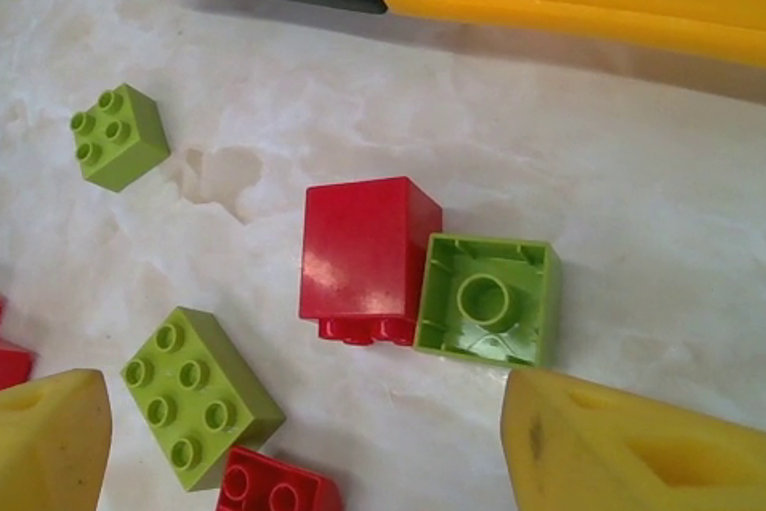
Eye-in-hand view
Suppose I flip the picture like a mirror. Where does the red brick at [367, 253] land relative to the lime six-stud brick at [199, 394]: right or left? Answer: Left
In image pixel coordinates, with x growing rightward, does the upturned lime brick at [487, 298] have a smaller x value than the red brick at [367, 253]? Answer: No
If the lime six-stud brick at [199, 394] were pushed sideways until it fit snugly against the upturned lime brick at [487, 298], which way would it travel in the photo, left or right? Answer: Right
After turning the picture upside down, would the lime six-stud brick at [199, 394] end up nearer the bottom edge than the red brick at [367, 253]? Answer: No
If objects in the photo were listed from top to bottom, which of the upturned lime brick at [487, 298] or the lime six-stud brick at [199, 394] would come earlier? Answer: The upturned lime brick
